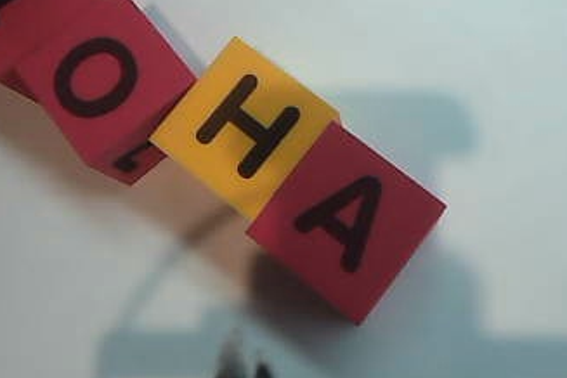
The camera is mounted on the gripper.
Operator: If the photo were cut vertically halfway between the pink-red block located at (349, 217) and the yellow block located at (248, 120), would the yellow block located at (248, 120) be on the left or right piece?
Robot: Left
Operator: For the pink block located at (106, 77) to have a smaller x coordinate than the yellow block located at (248, 120), which way must the x-axis increase across the image: right or left?
Robot: Right
Operator: Does nudging the pink block located at (106, 77) on its right side, as the camera sees it, move it closer or farther, relative to the pink-red block located at (349, 217)?
Robot: Farther
Operator: In pixel coordinates with the origin at the top-left and y increasing downward, which has the smaller y value: the pink-red block located at (349, 217) or the yellow block located at (248, 120)?
Robot: The yellow block
